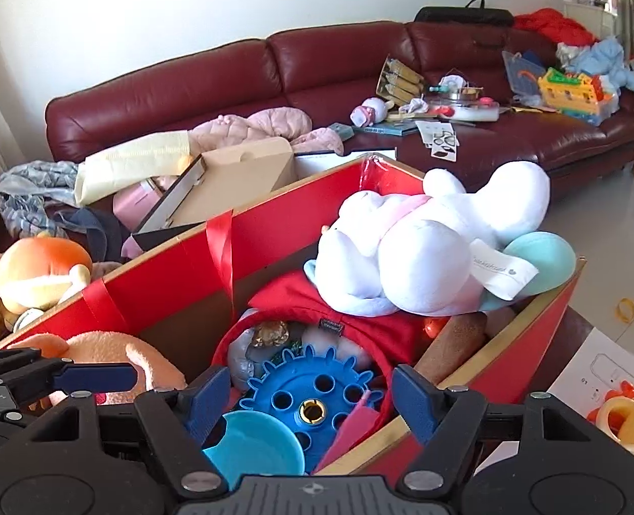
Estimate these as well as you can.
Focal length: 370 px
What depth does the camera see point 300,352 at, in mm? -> 340 millimetres
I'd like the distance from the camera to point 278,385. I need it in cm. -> 31.9 centimetres
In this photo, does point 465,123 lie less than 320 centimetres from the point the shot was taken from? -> yes
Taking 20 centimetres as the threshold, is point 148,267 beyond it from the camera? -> yes
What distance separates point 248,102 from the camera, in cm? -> 138.8 centimetres
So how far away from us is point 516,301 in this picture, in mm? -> 232 millimetres
